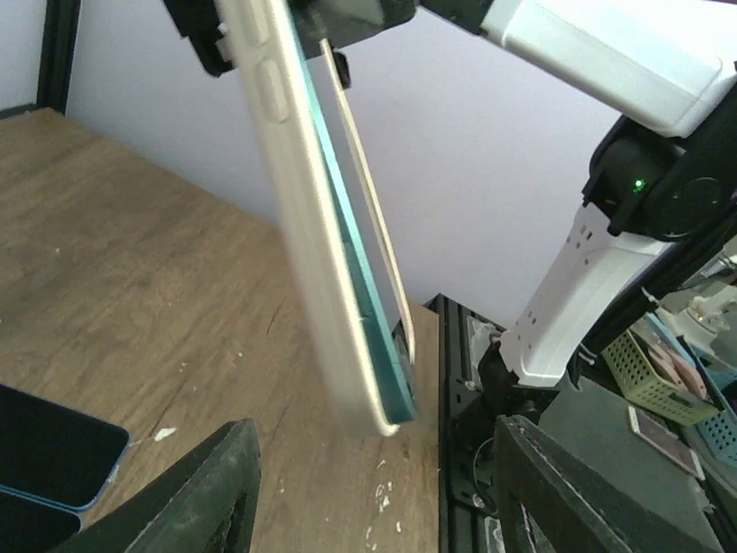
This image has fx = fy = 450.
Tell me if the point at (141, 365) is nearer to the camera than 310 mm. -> no
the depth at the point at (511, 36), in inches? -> Looks like 10.2 in.
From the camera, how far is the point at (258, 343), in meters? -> Roughly 0.536 m.
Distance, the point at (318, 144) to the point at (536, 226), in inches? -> Estimated: 28.6 in.
